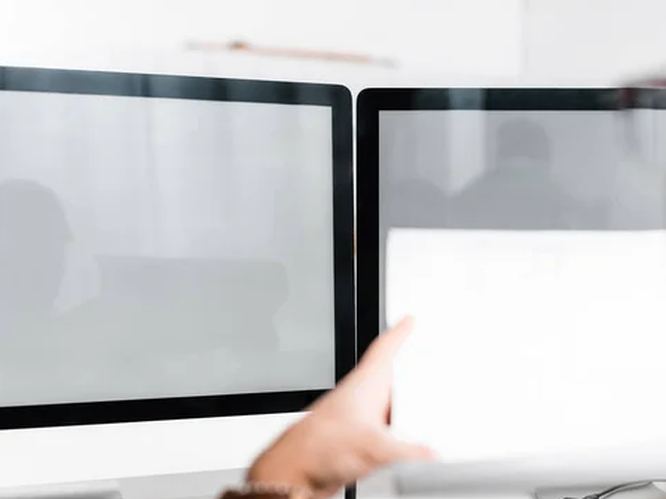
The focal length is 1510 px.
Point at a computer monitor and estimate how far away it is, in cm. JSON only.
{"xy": [516, 206], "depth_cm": 176.0}
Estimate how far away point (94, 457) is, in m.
1.69
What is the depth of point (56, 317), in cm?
163.8
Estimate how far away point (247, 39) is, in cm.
225.6
